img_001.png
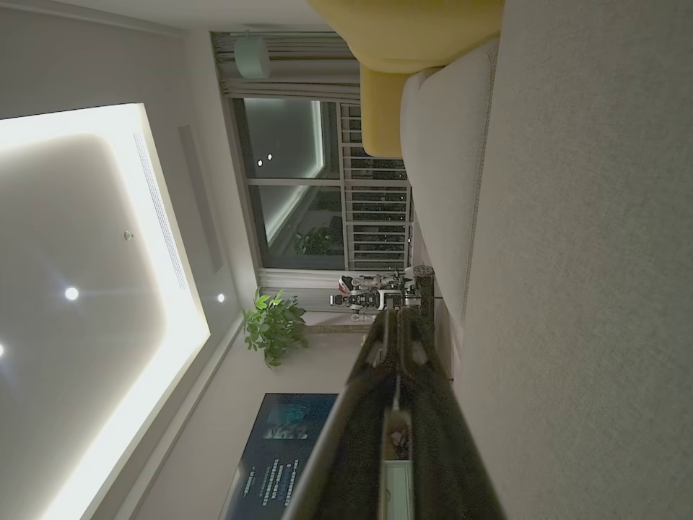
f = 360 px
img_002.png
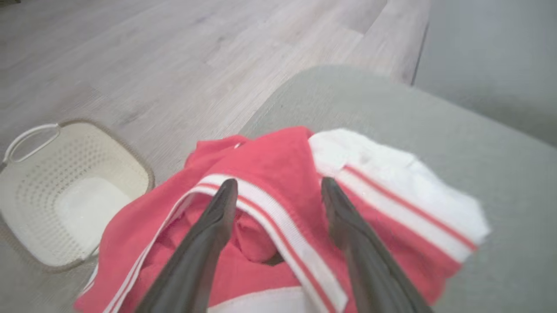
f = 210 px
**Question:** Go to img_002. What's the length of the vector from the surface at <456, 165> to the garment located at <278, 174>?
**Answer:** Estimated: 0.18 meters.

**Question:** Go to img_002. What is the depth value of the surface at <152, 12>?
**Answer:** Somewhere near 1.06 meters.

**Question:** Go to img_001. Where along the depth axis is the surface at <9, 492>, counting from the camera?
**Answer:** Depth: 1.93 meters.

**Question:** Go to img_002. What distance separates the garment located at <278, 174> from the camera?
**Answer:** It's about 0.14 meters away.

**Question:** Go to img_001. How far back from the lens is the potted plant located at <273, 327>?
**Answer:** The depth is 3.98 meters.

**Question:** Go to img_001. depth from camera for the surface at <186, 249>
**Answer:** It's roughly 3.72 meters from the lens.

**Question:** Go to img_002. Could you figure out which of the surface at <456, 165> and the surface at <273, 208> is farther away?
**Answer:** I think the surface at <456, 165>.

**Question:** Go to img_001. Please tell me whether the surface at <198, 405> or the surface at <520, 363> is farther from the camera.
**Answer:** The surface at <198, 405> is more distant.

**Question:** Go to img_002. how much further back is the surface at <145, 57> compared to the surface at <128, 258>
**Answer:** 0.72 meters, approximately.

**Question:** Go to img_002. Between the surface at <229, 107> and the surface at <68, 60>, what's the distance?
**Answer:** 0.74 meters

